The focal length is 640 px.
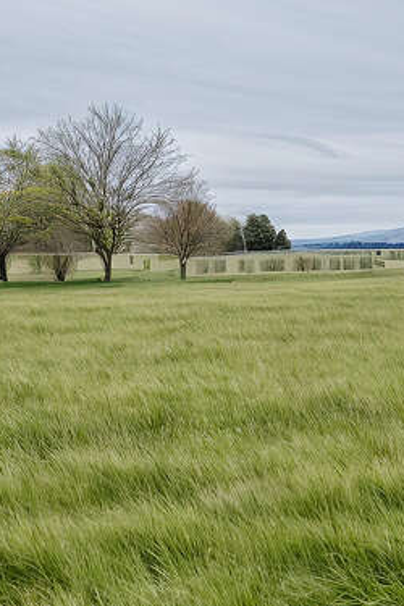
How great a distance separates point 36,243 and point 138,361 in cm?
4386

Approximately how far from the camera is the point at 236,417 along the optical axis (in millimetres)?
4808

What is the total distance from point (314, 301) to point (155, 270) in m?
42.1

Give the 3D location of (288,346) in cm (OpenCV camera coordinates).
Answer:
(100, 48, 776)

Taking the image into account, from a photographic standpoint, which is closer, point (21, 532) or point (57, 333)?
point (21, 532)

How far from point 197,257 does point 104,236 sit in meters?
11.9

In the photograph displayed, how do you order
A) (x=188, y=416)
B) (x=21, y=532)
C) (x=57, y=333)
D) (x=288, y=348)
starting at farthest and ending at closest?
1. (x=57, y=333)
2. (x=288, y=348)
3. (x=188, y=416)
4. (x=21, y=532)

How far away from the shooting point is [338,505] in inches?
131

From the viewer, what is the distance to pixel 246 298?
1556 centimetres

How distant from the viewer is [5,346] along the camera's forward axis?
805cm

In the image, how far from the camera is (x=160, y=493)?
357 cm

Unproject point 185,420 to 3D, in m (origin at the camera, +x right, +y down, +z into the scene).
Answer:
(-0.14, 0.84, 4.79)

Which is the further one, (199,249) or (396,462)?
(199,249)

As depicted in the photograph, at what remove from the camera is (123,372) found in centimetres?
630

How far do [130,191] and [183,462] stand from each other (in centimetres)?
4028

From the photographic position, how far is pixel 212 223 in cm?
5216

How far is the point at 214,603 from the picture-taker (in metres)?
2.46

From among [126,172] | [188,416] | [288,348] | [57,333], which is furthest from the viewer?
[126,172]

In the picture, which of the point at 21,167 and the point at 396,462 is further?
the point at 21,167

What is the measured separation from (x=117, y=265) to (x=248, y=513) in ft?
184

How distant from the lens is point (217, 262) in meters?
50.9

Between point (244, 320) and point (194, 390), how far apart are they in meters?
4.81

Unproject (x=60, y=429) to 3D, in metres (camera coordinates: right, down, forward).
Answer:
(-1.02, 0.88, 4.63)
